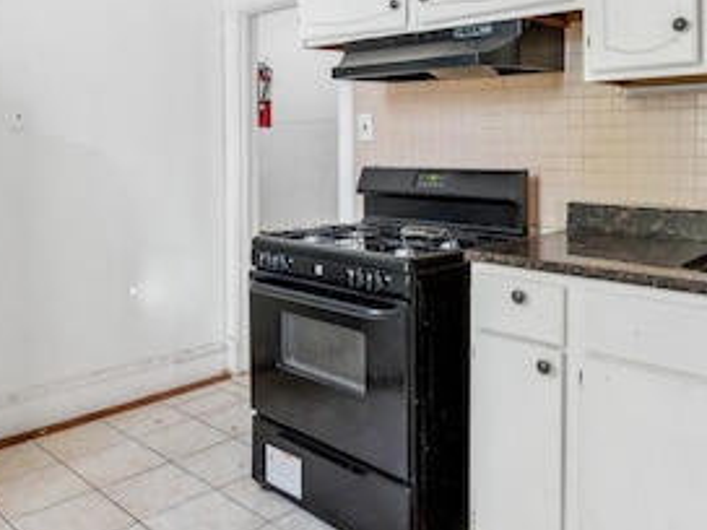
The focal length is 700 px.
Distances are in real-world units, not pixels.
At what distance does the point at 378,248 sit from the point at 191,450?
1.31m

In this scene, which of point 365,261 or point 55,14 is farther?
point 55,14

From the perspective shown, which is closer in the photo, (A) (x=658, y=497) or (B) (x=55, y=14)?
(A) (x=658, y=497)

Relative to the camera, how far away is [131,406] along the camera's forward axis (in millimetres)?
3354

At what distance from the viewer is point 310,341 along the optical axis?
233 cm

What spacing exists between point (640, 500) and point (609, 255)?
0.59 meters

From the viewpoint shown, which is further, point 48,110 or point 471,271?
point 48,110

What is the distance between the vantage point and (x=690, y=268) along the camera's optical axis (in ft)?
5.68

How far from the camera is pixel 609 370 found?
1.73 metres

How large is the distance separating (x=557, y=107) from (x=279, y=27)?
2.65m

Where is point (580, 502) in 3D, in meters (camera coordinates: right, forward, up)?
(0.56, 1.83, -0.58)

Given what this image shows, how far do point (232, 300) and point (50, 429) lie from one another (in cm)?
106

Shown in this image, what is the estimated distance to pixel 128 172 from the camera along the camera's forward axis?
3.21 metres

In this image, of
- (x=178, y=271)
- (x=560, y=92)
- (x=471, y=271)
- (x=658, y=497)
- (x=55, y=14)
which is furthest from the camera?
(x=178, y=271)

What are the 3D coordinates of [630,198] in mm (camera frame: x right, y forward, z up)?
(881, 2242, 223)

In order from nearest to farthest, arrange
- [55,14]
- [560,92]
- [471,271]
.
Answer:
[471,271]
[560,92]
[55,14]

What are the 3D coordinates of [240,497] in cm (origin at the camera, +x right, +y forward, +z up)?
(-40, 254, -80)

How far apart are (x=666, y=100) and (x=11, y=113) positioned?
2454 millimetres

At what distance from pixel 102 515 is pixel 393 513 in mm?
1009

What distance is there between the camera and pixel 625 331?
168 centimetres

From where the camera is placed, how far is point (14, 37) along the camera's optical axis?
9.03 feet

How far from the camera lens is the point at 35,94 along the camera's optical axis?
2.84 m

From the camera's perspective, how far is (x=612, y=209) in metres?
2.27
